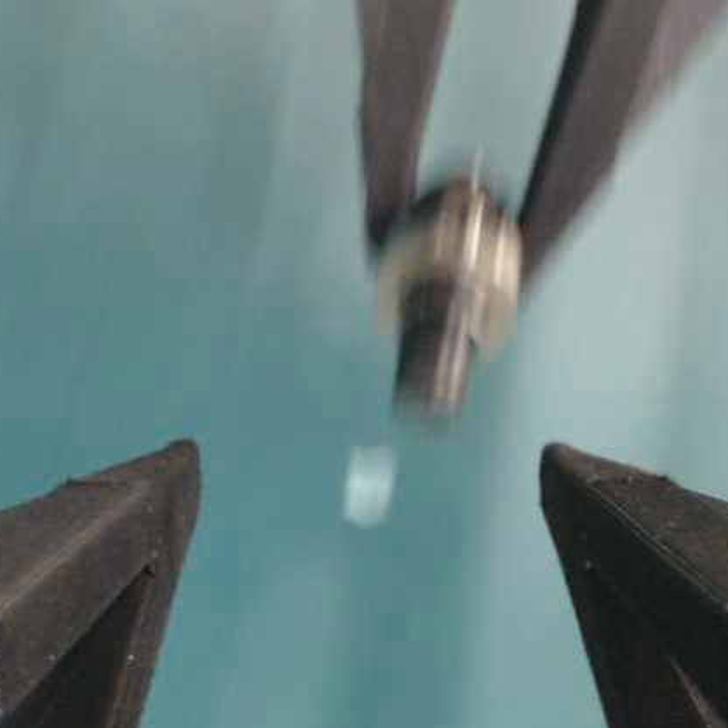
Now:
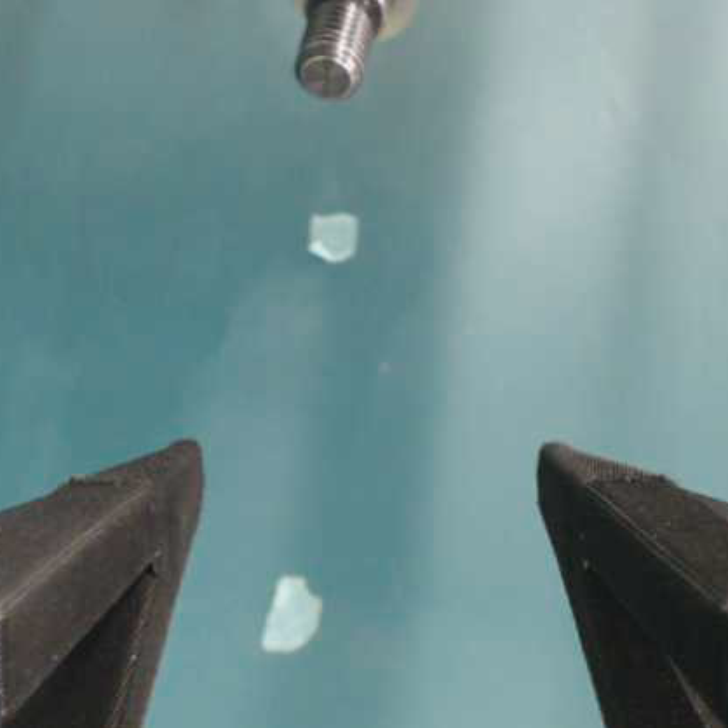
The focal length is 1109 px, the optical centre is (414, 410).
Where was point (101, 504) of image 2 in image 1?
on the gripper
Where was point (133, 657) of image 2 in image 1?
on the gripper
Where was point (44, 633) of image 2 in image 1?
on the gripper
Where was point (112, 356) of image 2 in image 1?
hidden
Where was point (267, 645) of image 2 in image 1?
out of view
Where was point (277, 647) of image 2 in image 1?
out of view
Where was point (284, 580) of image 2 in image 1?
out of view
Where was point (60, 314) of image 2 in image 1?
hidden
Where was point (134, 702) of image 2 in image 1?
on the gripper
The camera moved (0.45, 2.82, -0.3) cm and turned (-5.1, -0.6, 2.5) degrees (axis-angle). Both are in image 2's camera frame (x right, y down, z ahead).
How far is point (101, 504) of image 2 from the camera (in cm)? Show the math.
Same point in image 1: it moves with the camera, so can't triangulate
Estimated depth ≈ 11.5 cm
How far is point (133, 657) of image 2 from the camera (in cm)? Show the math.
Same point in image 1: it moves with the camera, so can't triangulate
Estimated depth ≈ 13.0 cm
